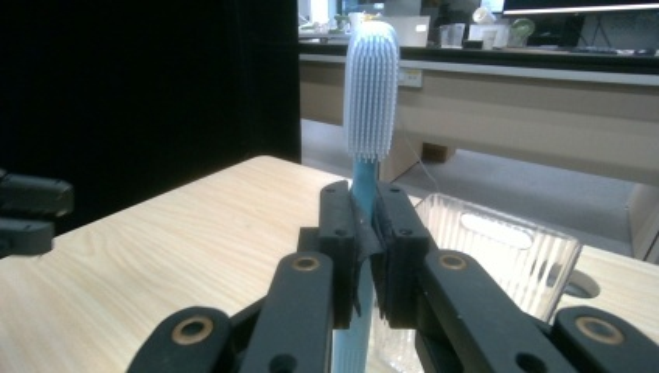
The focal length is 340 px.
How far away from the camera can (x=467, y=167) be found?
2116 mm

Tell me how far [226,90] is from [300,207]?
1.107 m

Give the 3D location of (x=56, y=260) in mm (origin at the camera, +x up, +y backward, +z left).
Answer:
(-87, -393, 319)

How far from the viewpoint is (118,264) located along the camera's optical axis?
384mm

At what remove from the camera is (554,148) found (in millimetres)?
1303

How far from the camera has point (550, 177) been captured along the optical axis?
1.946 m

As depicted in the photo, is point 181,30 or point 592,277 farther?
point 181,30

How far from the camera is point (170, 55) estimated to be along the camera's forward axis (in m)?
1.209

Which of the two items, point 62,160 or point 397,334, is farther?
point 62,160

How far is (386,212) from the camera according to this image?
0.087 m

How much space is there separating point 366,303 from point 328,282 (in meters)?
0.031

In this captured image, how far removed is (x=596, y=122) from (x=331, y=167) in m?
1.353

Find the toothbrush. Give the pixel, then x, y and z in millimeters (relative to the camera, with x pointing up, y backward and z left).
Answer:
(372, 94), at (23, -83, -11)

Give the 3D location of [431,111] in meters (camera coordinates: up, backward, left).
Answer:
(0.341, -1.534, -0.465)

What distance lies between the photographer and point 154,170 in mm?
1279

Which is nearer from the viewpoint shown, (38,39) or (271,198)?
(271,198)

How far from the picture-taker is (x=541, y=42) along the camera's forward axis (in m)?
1.574

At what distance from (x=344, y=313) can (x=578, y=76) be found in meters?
1.446
